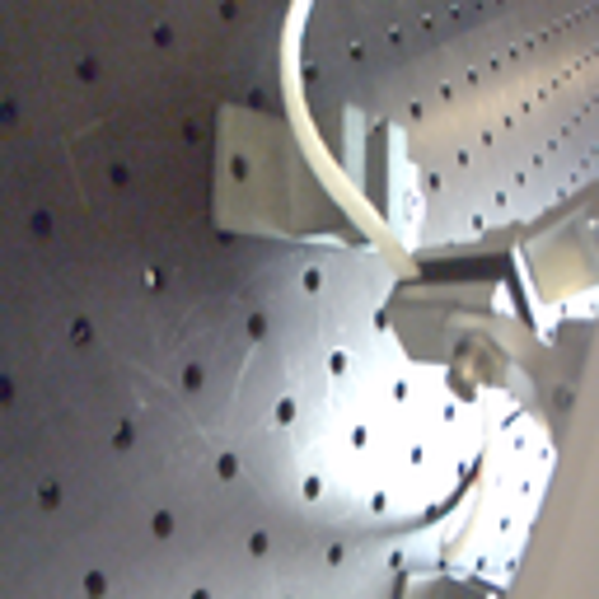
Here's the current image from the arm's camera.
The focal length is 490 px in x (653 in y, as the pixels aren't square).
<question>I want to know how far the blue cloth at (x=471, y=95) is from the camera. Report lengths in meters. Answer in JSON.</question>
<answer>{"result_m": null}</answer>
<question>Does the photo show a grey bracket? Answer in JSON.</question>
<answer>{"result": true}</answer>
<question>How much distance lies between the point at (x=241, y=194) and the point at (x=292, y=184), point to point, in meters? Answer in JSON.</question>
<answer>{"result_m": 0.019}</answer>
